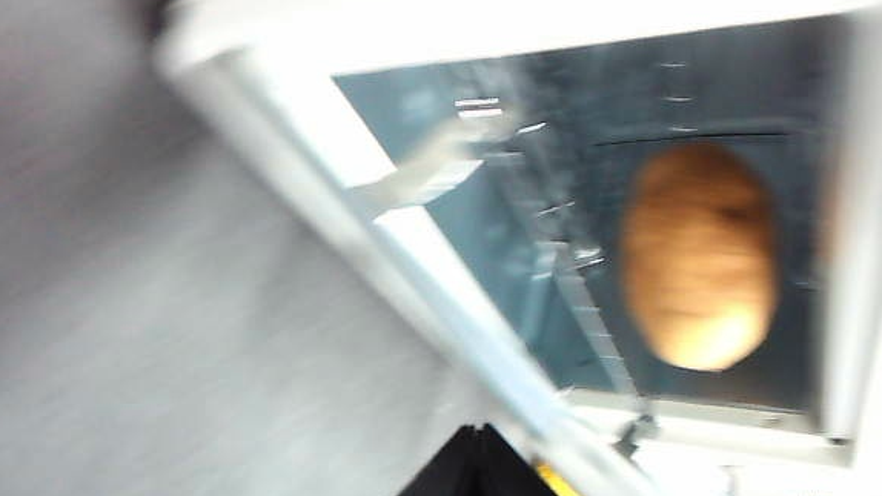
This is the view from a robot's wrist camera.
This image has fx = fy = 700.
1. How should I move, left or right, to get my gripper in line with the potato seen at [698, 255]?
Right
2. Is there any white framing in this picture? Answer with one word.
Yes
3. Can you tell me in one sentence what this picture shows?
A blurry, tilted close-up shows a brown, potato-like object inside a white-framed compartment with a dark bluish interior, beside a plain grey surface.
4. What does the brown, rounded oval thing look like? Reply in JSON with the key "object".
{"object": "potato"}
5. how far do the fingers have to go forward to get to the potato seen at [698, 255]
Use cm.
14.1 cm
